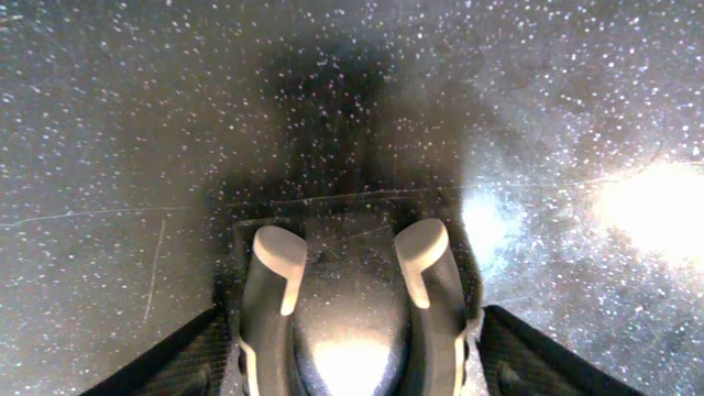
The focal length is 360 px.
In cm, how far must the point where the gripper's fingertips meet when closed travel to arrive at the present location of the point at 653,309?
8.6

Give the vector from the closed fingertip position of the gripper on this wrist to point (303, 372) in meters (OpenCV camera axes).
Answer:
(-0.012, 0.012, 0.001)

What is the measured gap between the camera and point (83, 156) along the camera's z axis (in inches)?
3.05

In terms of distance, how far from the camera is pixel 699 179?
0.286 feet

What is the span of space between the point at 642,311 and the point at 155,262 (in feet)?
0.429

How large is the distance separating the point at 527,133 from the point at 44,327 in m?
0.127

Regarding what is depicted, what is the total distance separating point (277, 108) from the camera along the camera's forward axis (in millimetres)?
76

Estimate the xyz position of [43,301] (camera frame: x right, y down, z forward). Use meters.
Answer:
(-0.075, 0.025, 0.087)

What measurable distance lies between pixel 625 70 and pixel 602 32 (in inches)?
0.41

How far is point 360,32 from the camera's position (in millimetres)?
73

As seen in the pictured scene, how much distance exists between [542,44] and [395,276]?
62 mm

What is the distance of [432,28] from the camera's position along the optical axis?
0.074m

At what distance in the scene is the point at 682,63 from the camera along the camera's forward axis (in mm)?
78

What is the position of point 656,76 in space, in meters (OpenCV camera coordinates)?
(0.069, -0.027, 0.079)

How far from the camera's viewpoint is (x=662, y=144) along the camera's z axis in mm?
84

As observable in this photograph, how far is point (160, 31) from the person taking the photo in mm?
71

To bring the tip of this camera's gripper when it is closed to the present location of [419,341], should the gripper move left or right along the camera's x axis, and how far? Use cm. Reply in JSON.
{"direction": "right", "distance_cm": 1.8}

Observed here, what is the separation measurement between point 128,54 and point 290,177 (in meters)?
0.041

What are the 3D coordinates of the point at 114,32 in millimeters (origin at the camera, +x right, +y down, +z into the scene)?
(-46, -34, 71)

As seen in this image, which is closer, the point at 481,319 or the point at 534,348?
the point at 534,348

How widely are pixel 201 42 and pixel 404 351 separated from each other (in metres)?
0.090

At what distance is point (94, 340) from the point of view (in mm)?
91
